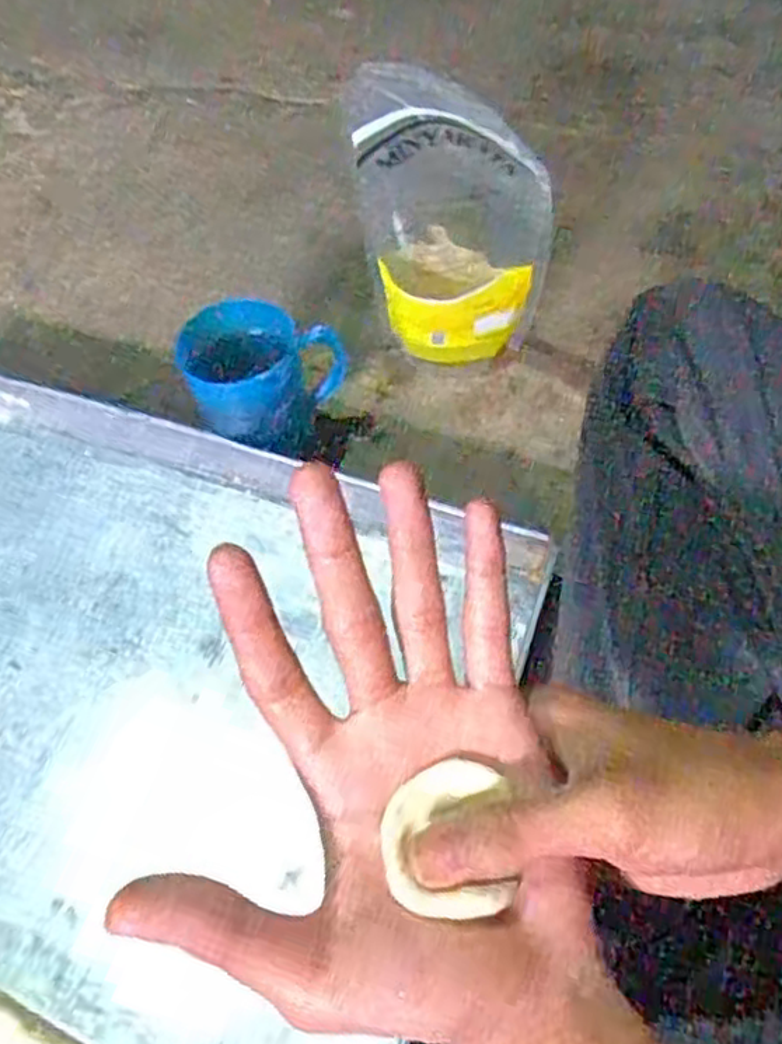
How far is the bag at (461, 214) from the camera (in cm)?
64.6
